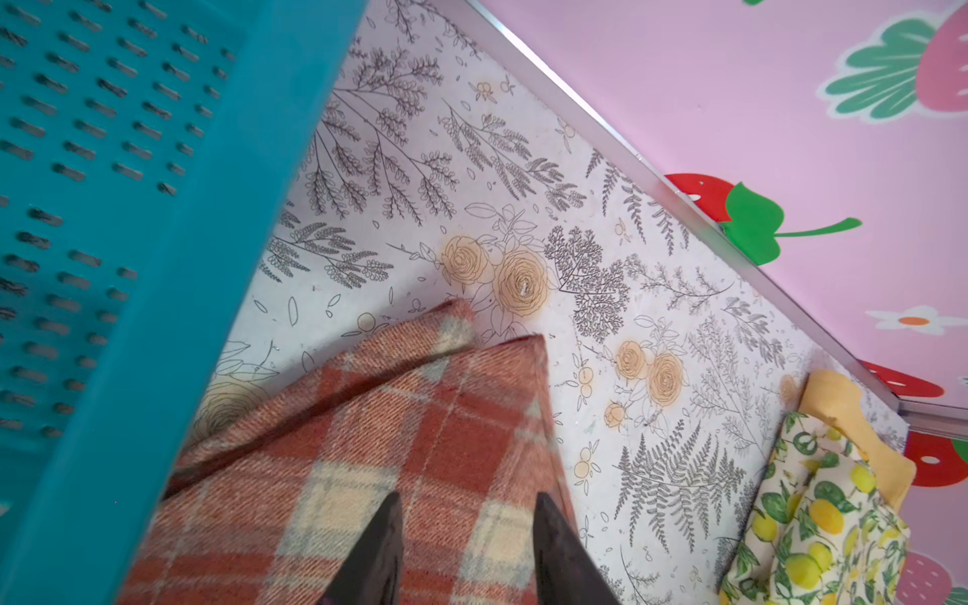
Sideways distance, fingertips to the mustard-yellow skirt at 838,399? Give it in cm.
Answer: 36.0 centimeters right
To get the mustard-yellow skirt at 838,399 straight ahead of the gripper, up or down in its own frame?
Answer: down
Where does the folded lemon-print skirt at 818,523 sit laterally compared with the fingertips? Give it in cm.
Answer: 28.3 centimeters right
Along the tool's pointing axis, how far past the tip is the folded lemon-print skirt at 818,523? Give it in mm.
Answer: about 109 millimeters
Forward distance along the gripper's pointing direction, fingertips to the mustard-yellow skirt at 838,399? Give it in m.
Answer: about 0.193 meters
